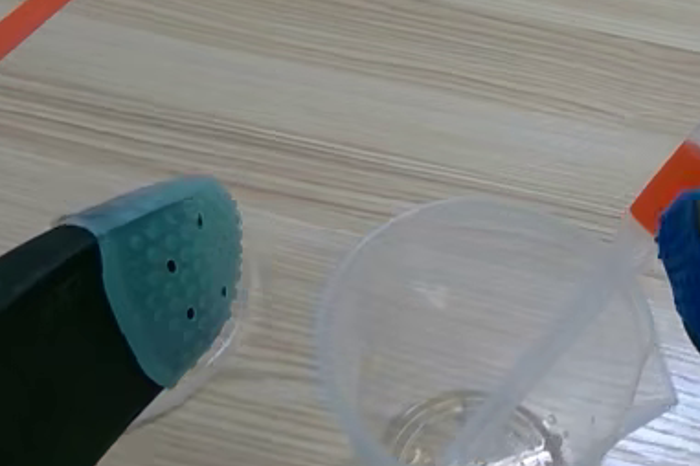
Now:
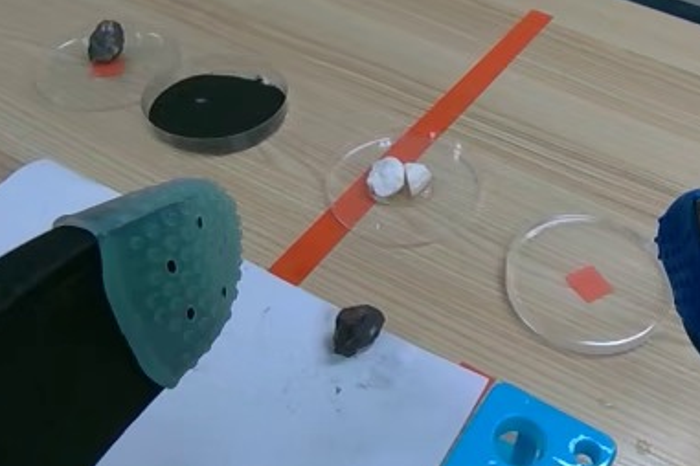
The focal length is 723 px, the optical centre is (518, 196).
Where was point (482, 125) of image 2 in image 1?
[0, 100]
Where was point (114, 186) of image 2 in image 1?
out of view
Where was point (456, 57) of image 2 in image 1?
out of view
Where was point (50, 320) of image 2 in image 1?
on the gripper
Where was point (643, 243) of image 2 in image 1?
hidden
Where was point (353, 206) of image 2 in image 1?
out of view
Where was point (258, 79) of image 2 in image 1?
out of view
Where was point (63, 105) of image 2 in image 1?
out of view
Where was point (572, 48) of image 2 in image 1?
out of view
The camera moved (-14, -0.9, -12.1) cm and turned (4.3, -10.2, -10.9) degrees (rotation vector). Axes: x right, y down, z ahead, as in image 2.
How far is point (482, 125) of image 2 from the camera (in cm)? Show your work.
In image 1: (0, 100)
Lens distortion: too large to triangulate
Estimated depth ≈ 48.3 cm
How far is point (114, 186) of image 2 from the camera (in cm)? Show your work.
In image 1: out of view, so can't triangulate
Estimated depth ≈ 41.0 cm
